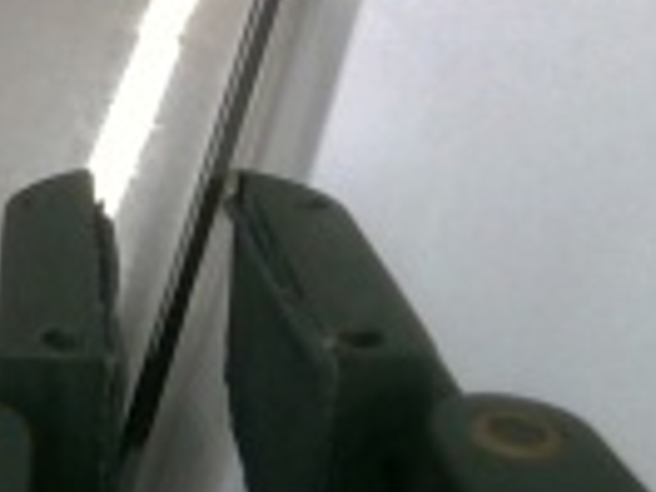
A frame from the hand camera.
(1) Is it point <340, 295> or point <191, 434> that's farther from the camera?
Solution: Point <191, 434>
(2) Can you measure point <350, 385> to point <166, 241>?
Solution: ~40 millimetres
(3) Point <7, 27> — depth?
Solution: ~131 millimetres
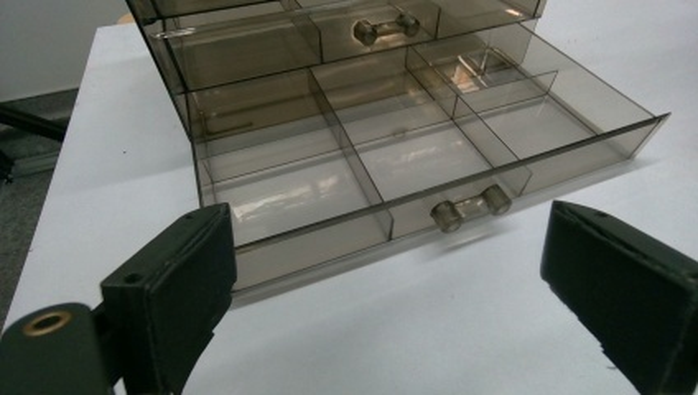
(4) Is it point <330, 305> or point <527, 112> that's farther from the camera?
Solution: Point <527, 112>
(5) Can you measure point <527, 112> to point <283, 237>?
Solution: ~179 millimetres
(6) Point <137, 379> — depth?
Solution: ~57 millimetres
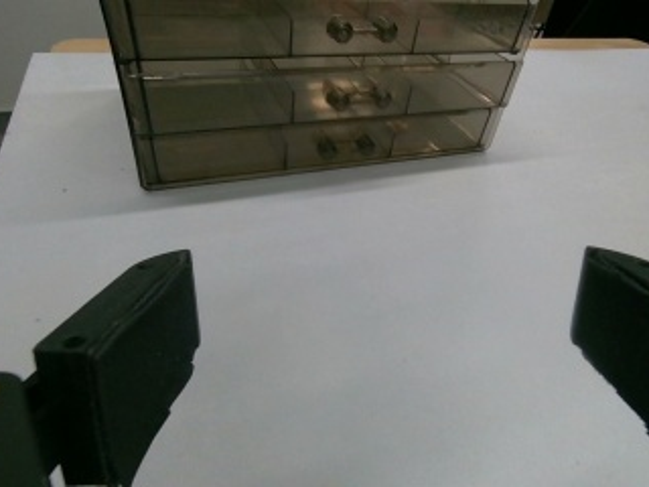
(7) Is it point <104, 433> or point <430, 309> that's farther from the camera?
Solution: Point <430, 309>
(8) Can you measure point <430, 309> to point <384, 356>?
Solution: ~36 millimetres
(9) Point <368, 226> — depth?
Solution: ~243 millimetres
